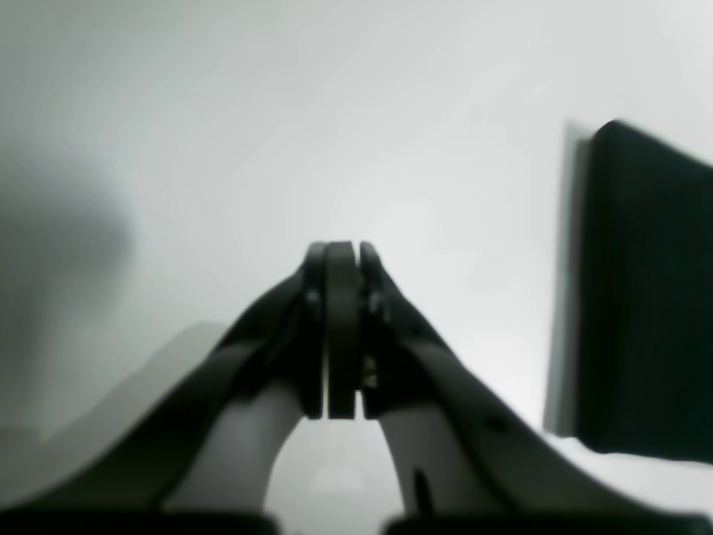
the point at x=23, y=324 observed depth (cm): 16.3
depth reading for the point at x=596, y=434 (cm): 23.0
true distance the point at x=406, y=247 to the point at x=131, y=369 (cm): 14.1
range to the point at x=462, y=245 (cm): 22.4
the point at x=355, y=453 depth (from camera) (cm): 19.3
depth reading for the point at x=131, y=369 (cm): 17.2
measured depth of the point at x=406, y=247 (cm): 21.6
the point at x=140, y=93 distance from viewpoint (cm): 18.9
